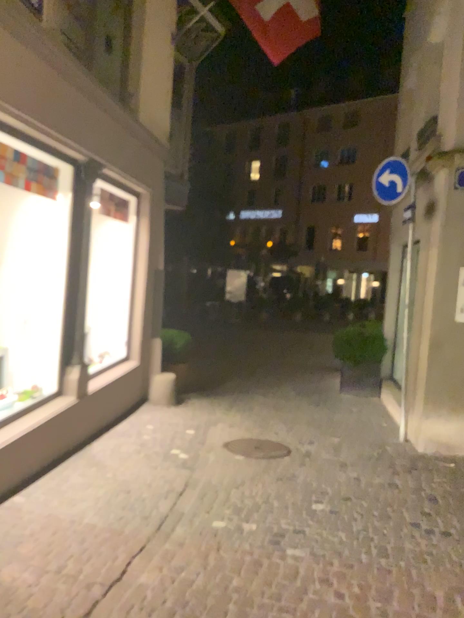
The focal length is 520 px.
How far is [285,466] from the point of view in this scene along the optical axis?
4.87 metres

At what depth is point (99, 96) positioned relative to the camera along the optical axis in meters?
4.99

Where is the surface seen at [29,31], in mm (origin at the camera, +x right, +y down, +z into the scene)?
(-1337, -1794, 3461)

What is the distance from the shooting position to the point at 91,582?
9.30ft

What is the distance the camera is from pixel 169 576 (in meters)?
2.94

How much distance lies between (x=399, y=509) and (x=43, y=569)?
2589mm

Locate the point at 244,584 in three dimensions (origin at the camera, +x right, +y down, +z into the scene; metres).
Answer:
(0.07, 1.57, 2.90)

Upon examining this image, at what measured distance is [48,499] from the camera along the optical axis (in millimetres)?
3814

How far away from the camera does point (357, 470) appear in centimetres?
480

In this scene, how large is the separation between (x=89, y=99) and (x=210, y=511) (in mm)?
3661

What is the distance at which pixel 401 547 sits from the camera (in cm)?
343

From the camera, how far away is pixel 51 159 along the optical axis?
431 cm

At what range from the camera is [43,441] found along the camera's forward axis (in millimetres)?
4395

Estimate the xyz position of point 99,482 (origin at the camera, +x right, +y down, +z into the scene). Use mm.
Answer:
(-1072, 1469, 4250)
